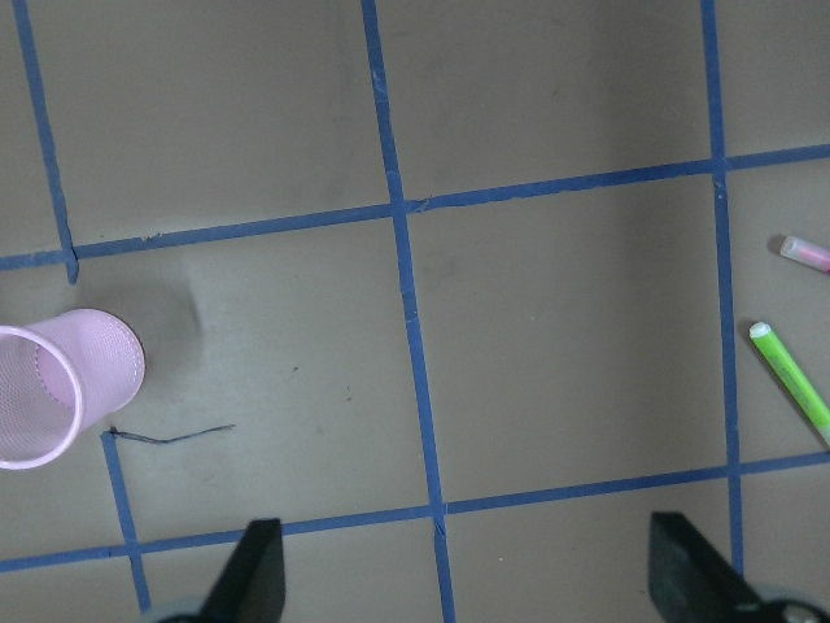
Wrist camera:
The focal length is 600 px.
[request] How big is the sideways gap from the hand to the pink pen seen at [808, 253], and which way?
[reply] 27.8 centimetres right
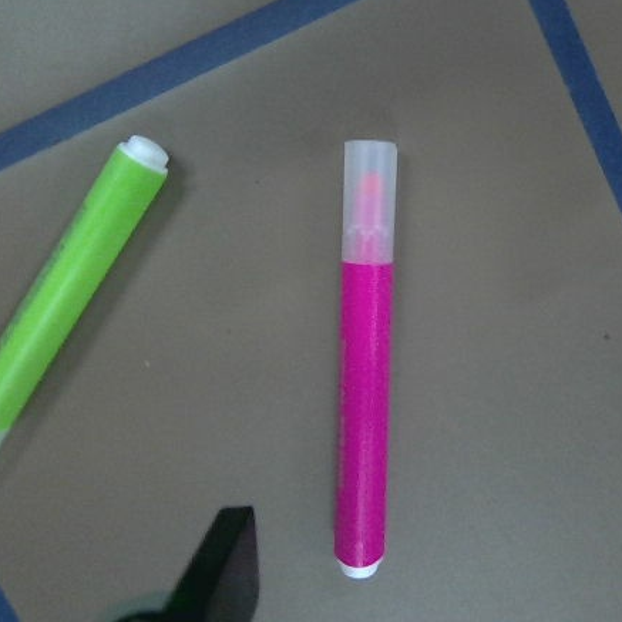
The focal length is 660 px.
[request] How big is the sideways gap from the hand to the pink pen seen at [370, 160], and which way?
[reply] 2.2 centimetres left
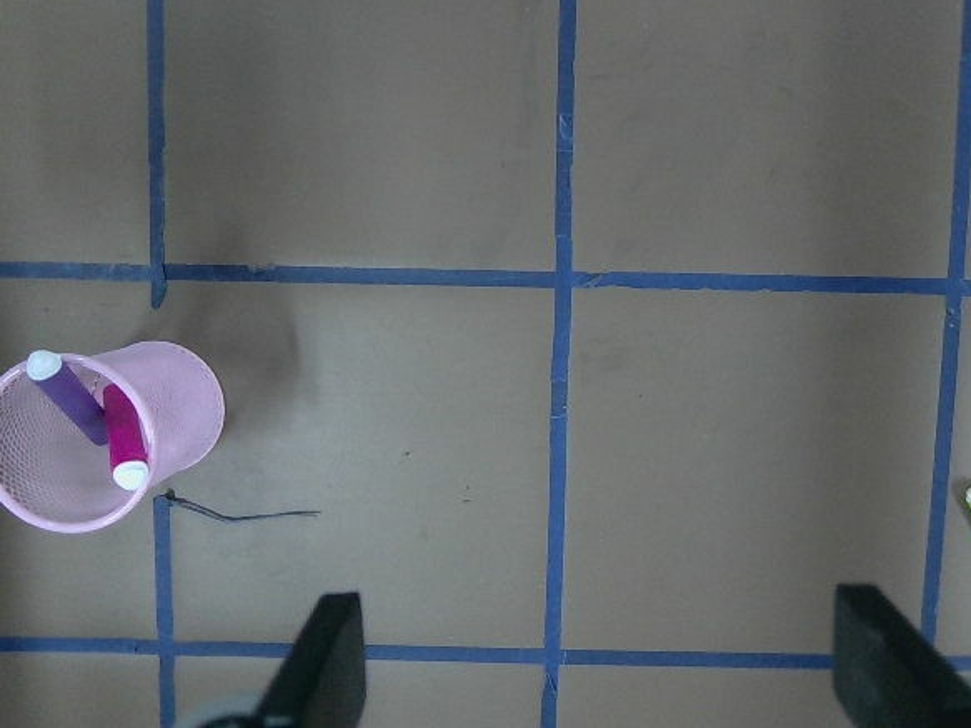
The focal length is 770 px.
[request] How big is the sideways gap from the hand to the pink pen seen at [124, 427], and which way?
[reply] 22.5 centimetres left
